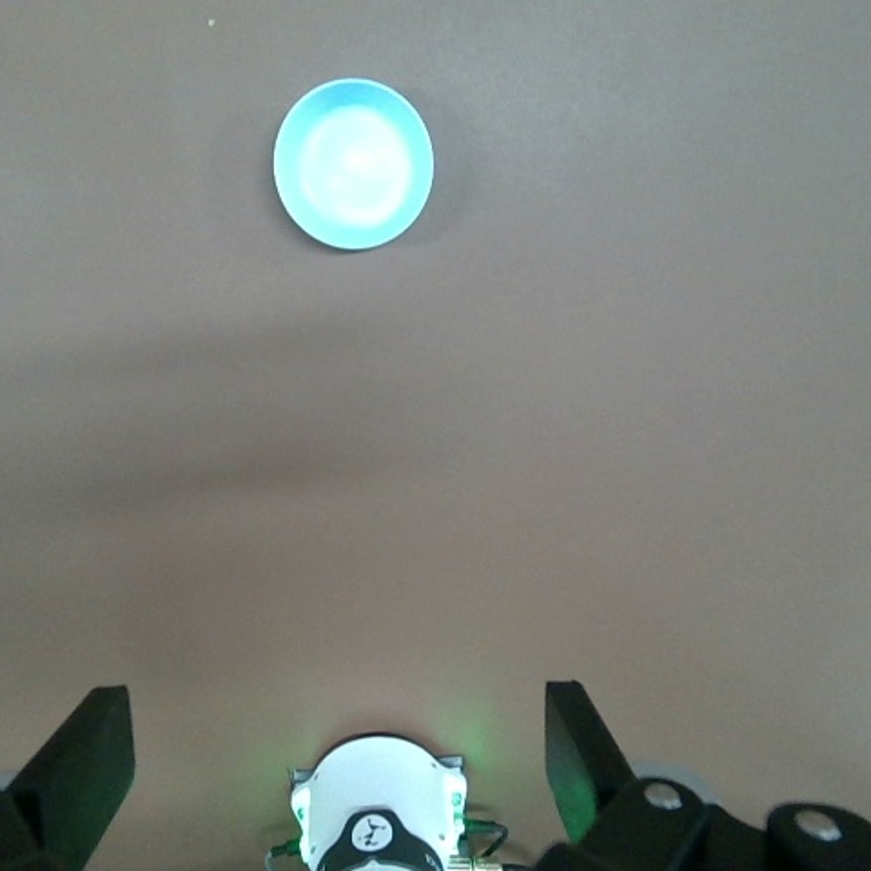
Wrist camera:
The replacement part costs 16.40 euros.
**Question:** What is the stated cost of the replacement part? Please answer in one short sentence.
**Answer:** The replacement part costs 16.40 euros.

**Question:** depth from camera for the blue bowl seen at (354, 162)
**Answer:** Roughly 0.555 m.

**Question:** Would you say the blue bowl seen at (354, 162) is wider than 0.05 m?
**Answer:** yes

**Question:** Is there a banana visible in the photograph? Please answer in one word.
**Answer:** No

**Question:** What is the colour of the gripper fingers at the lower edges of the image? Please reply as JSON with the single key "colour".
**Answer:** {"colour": "black"}

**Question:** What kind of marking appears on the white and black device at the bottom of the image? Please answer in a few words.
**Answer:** A round white logo with a dark symbol

